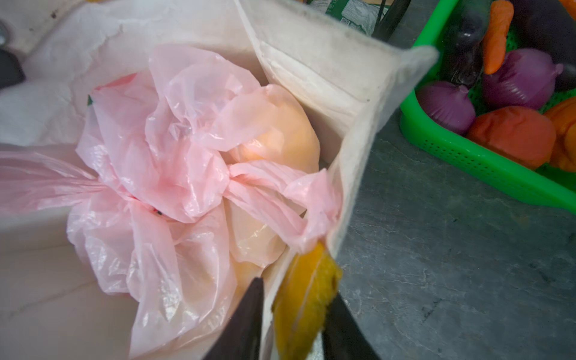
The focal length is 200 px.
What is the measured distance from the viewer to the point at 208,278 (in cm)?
13.6

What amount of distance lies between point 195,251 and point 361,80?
138 mm

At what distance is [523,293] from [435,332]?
112 millimetres

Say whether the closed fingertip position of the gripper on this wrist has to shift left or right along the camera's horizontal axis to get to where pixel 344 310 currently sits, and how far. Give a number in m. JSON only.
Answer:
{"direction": "right", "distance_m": 0.020}

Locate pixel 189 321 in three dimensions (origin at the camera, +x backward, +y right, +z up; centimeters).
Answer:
(-13.0, -6.6, -9.0)

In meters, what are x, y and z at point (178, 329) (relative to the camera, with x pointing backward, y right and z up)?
(-0.130, -0.073, -0.095)

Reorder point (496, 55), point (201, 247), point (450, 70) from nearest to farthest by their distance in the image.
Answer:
point (201, 247)
point (496, 55)
point (450, 70)

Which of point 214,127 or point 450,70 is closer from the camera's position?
point 214,127

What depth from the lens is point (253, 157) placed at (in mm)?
118

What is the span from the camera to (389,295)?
0.842ft

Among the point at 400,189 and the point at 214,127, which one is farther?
the point at 400,189

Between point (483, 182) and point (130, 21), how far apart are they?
402 millimetres

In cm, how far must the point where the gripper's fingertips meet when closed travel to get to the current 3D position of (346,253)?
20.0

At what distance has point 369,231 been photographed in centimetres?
27.4

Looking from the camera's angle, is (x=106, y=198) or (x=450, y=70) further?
(x=450, y=70)

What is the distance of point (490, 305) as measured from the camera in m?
0.241

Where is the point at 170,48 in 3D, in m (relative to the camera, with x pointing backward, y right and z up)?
(-0.128, -0.076, 0.074)

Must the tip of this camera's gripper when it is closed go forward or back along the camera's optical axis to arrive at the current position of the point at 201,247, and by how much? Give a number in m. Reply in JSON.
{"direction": "forward", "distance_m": 0.042}

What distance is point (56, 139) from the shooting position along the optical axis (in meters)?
0.147

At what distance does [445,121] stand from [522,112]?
7.0 cm

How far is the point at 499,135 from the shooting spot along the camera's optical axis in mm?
215

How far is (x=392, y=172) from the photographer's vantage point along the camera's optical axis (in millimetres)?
286

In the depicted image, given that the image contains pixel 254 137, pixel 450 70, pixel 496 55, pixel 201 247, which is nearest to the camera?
pixel 254 137

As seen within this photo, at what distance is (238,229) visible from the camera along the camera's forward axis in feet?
0.441

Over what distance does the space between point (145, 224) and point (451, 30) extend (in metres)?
0.353

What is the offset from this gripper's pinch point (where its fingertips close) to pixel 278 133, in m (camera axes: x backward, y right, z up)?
(-0.022, -0.006, 0.072)

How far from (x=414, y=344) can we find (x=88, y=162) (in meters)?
0.366
